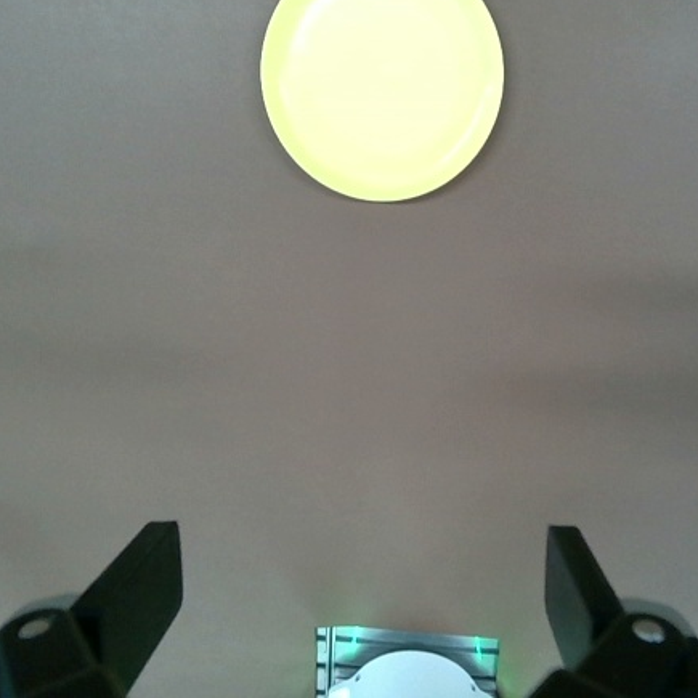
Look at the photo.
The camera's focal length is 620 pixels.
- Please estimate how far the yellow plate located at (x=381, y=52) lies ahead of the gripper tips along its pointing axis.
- 34.3 cm ahead.
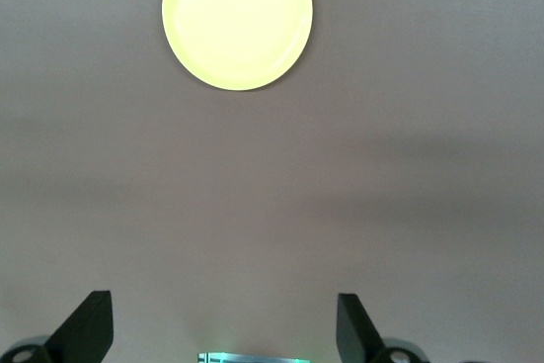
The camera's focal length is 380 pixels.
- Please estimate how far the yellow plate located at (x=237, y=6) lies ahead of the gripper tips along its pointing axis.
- 34.2 cm ahead.
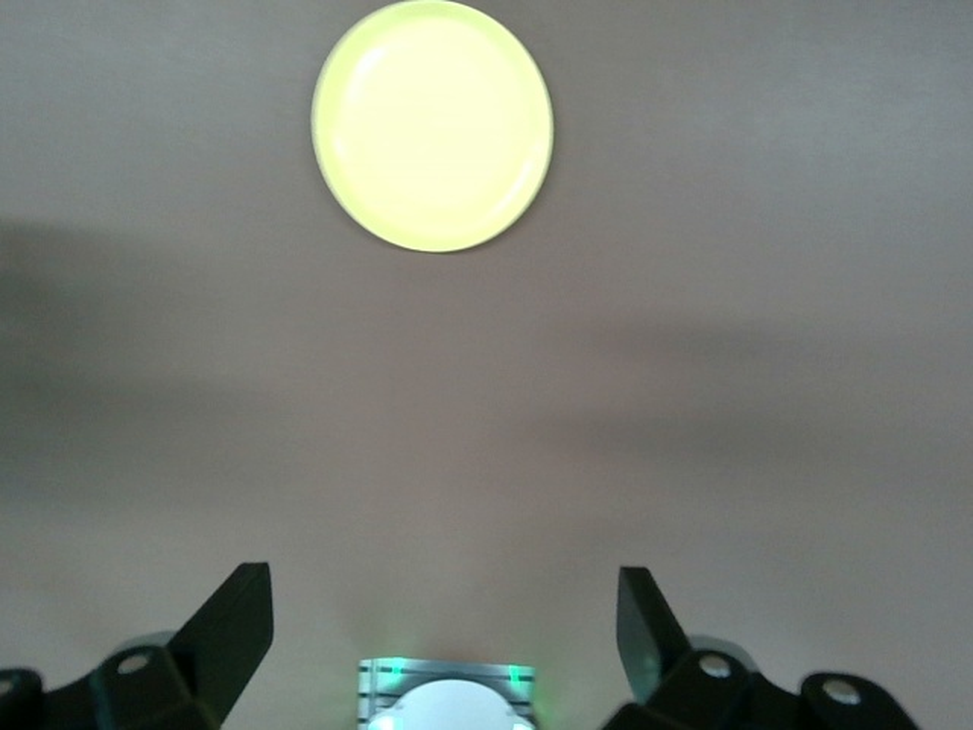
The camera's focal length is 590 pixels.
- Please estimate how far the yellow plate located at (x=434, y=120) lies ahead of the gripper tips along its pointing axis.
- 33.4 cm ahead.
